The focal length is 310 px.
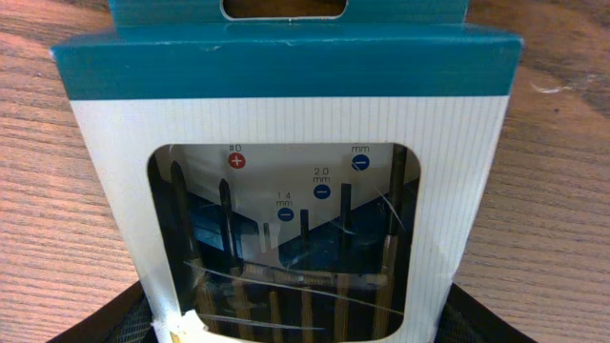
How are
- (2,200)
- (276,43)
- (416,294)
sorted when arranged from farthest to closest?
(2,200) → (416,294) → (276,43)

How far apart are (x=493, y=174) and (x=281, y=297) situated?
6.3cm

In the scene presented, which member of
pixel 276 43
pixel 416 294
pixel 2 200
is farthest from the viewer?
pixel 2 200

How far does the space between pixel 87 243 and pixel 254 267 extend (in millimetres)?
61

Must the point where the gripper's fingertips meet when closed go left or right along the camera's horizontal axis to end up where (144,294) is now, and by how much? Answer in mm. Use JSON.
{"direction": "left", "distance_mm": 37}

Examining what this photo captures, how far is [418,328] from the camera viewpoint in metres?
0.073

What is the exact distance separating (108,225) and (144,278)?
35mm

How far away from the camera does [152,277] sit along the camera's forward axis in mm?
69

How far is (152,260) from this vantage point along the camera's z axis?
0.220ft

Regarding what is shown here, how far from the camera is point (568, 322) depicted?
4.05 inches

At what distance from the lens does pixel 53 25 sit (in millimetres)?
70

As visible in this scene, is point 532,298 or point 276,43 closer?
point 276,43

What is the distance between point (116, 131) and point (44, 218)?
0.204 feet

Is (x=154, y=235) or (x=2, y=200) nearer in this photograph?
(x=154, y=235)

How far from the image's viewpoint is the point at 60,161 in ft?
0.277

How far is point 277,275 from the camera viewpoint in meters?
0.073

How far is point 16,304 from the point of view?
108 mm

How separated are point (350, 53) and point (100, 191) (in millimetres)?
81

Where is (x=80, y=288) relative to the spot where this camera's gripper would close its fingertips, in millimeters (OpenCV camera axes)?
(-76, 6, 8)

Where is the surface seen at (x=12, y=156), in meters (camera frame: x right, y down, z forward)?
(-0.081, -0.004, 0.084)

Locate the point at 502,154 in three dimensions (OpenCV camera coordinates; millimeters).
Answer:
(51, -4, 80)

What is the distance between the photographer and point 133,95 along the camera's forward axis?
0.053 meters

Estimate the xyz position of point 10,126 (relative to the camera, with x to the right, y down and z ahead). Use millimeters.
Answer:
(-78, -12, 81)

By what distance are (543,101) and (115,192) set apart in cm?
9.8

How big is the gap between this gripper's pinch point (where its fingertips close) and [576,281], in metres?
0.085
